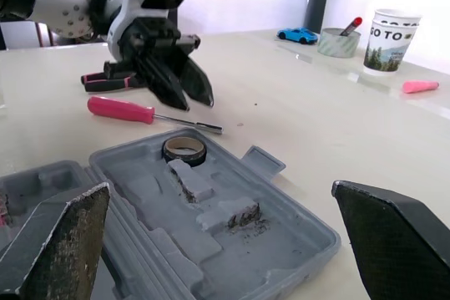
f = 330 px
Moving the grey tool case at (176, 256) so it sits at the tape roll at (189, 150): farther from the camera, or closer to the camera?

Farther.

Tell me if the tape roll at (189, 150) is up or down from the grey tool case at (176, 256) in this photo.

Up.

